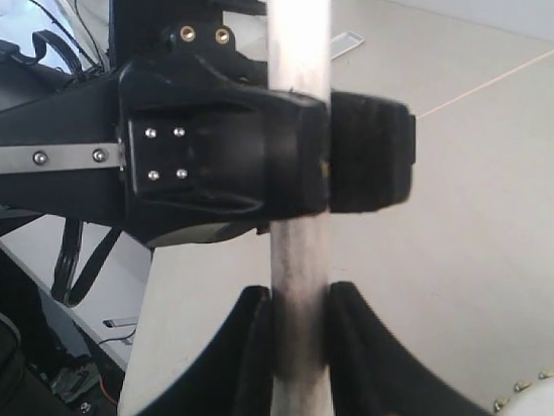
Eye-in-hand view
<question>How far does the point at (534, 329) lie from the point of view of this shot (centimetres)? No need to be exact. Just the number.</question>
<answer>39</answer>
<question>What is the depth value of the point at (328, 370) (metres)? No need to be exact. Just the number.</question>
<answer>0.11</answer>
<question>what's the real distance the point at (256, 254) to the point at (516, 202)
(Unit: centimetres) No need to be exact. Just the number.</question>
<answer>32</answer>
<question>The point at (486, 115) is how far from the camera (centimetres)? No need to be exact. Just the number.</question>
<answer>67</answer>
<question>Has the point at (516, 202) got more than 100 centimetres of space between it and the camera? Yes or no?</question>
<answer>No</answer>
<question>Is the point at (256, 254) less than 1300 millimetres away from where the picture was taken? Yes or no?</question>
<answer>Yes</answer>
